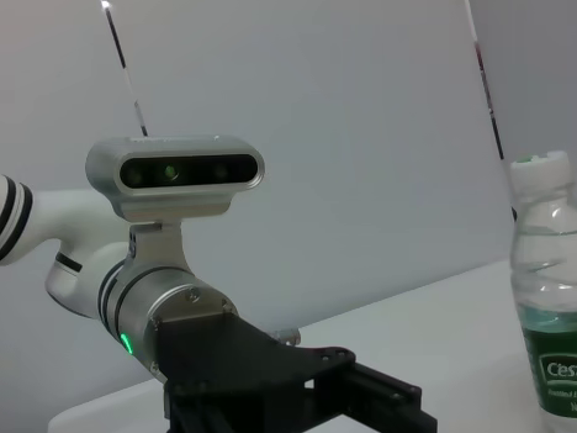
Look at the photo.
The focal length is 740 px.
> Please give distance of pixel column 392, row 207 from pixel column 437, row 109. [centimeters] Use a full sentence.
Taking depth into account, pixel column 392, row 207 and pixel column 437, row 109 are 12.8 centimeters apart.
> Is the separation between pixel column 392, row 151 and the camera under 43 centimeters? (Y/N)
N
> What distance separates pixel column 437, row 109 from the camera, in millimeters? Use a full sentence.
From the viewpoint of this photo, pixel column 437, row 109 is 904 millimeters away.
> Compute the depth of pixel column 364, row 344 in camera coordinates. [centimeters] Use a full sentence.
Measured from the camera, pixel column 364, row 344 is 76.6 centimeters away.
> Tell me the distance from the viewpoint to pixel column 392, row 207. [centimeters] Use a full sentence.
The camera is separated from pixel column 392, row 207 by 90.4 centimeters.
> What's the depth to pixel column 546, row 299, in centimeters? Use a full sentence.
Pixel column 546, row 299 is at a depth of 43.5 centimeters.
